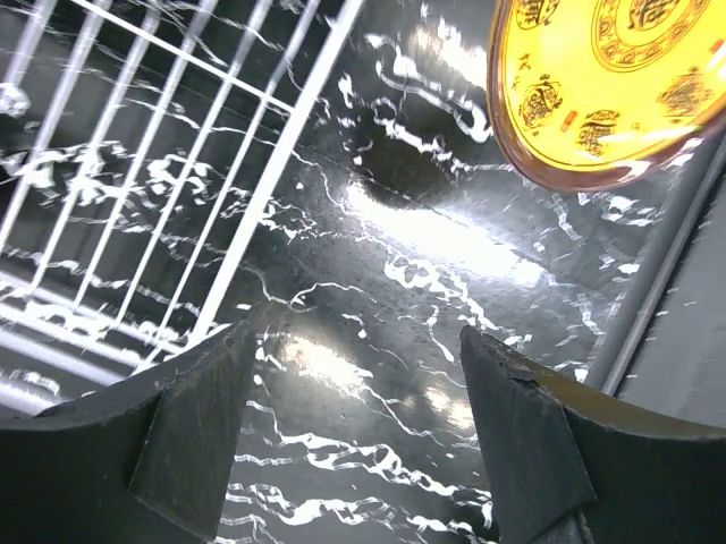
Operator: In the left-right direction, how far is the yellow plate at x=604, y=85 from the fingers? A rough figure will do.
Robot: About 0.10 m to the right.
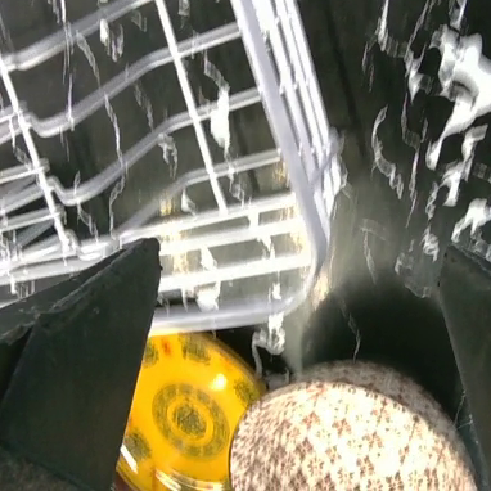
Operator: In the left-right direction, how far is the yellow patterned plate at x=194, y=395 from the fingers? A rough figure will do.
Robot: About 0.06 m to the left.
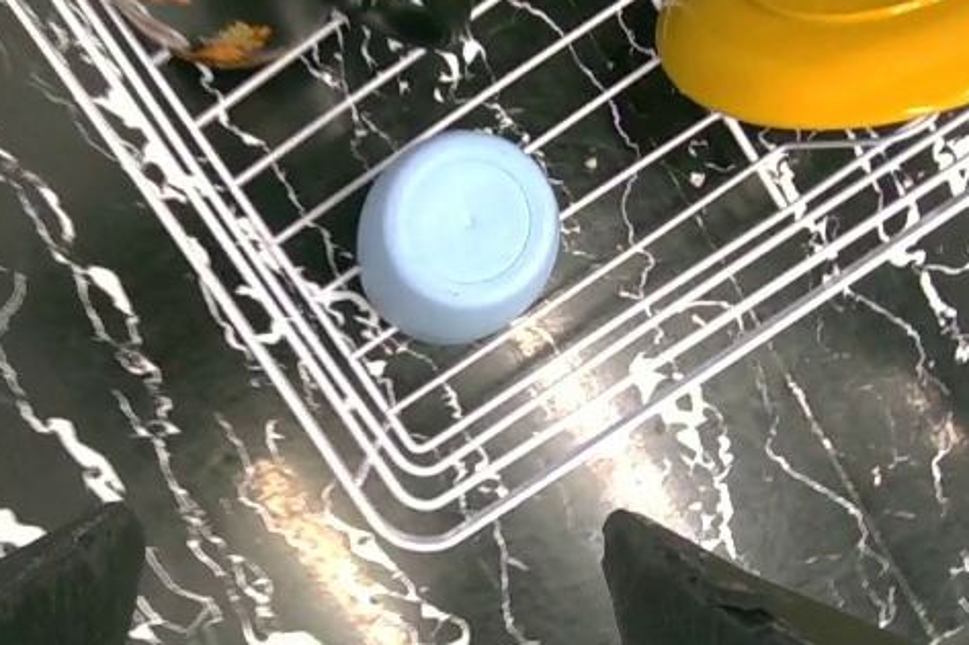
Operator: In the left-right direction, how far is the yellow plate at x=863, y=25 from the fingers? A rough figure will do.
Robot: About 0.16 m to the right.
